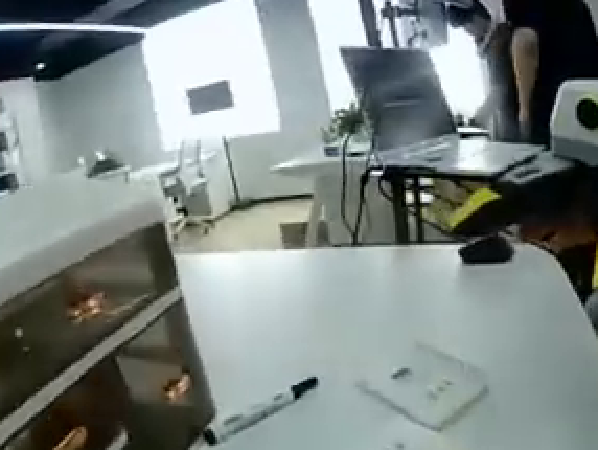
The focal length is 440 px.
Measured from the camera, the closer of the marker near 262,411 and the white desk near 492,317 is the marker.
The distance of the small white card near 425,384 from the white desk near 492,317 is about 0.170 m.
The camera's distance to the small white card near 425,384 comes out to 0.382 m.
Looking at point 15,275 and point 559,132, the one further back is point 559,132.
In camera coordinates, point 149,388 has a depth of 0.305 m.
